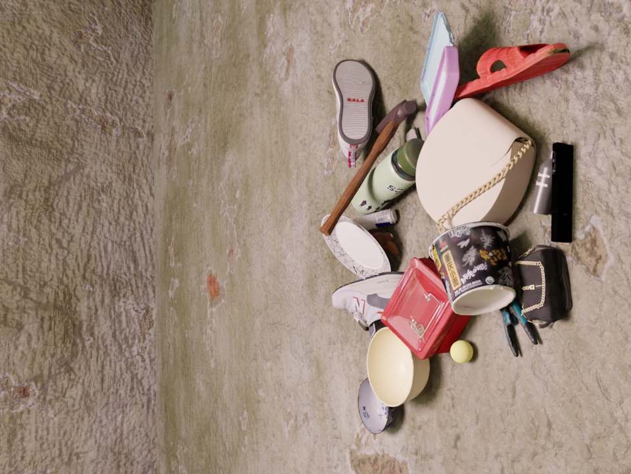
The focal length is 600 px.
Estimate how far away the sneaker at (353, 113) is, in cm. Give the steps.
Opposite edges: (345, 59), (355, 167)
Actual size across the line of sight ~ 24.7 cm
Size in the image = sqrt((355 - 345)**2 + (167 - 59)**2) = 108 px
Distance from the camera = focal length * actual size / size in the image = 600 * 24.7 / 108 = 137.2 cm
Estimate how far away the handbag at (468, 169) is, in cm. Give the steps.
Opposite edges: (472, 98), (472, 222)
Actual size across the line of sight ~ 21.4 cm
Size in the image = 222 - 98 = 124 px
Distance from the camera = focal length * actual size / size in the image = 600 * 21.4 / 124 = 103.5 cm
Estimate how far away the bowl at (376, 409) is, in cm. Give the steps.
Opposite edges: (359, 387), (392, 422)
Actual size across the line of sight ~ 10.0 cm
Size in the image = sqrt((392 - 359)**2 + (422 - 387)**2) = 48 px
Distance from the camera = focal length * actual size / size in the image = 600 * 10.0 / 48 = 125.0 cm
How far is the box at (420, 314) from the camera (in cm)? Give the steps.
Opposite edges: (398, 283), (456, 341)
Actual size across the line of sight ~ 14.9 cm
Size in the image = sqrt((456 - 398)**2 + (341 - 283)**2) = 82 px
Distance from the camera = focal length * actual size / size in the image = 600 * 14.9 / 82 = 109.0 cm
